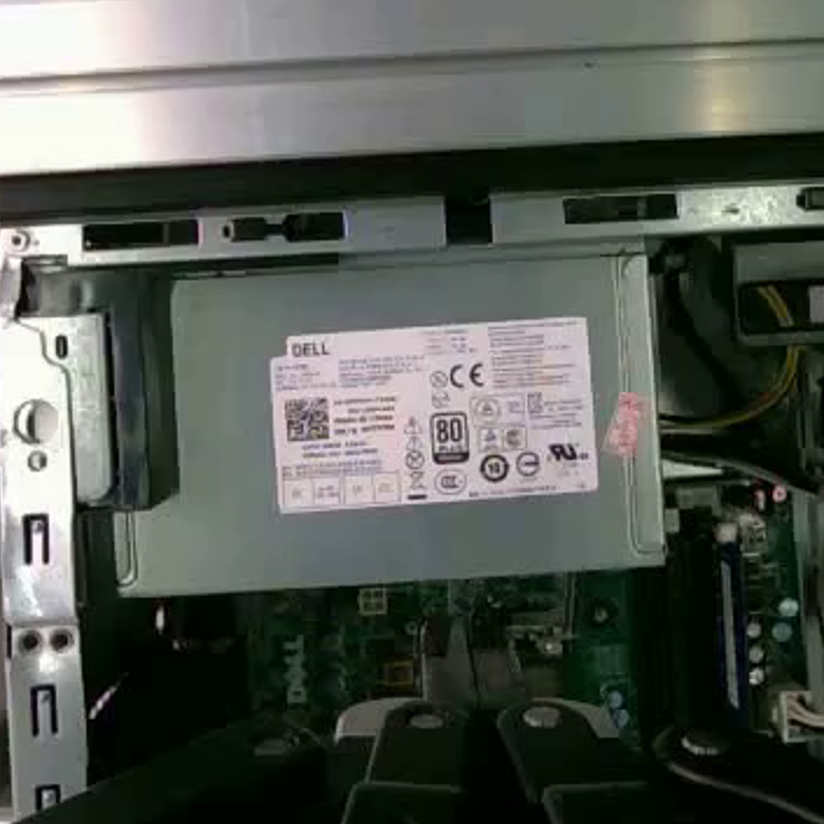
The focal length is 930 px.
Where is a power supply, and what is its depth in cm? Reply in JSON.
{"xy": [402, 419], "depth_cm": 22.4}
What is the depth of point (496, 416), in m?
0.224
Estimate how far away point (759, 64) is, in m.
0.391
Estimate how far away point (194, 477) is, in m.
0.221
